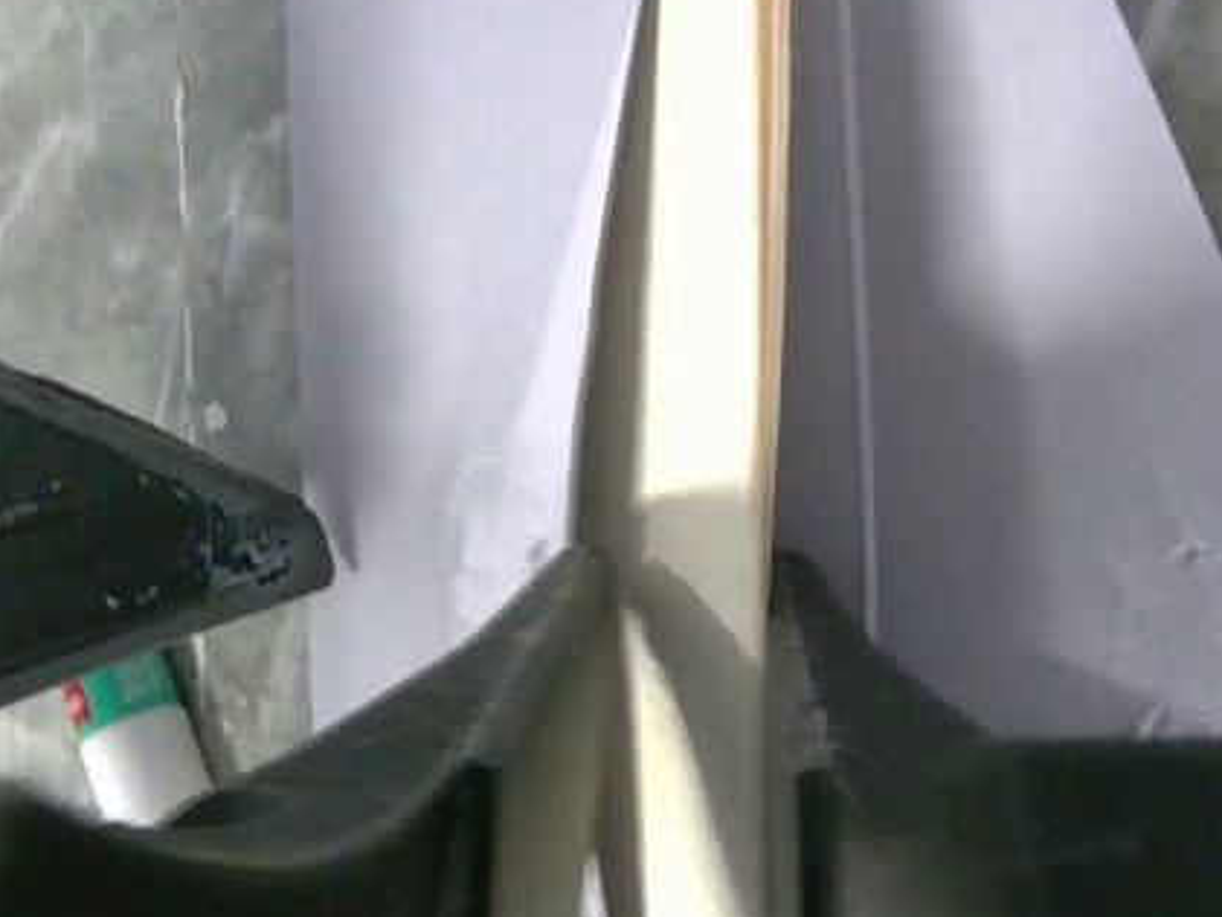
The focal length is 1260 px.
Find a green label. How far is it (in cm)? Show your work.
Pixel: (152, 692)
Edge pixels: (72, 710), (170, 675)
Apparent size = √((170 − 72)² + (710 − 675)²) = 104 px
Actual size ≈ 1.9 cm
Distance from the camera = focal length × actual size / apparent size = 1260 × 1.9 / 104 = 23.0 cm
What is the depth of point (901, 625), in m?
0.14
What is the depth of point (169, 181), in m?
0.24
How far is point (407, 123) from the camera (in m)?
0.19
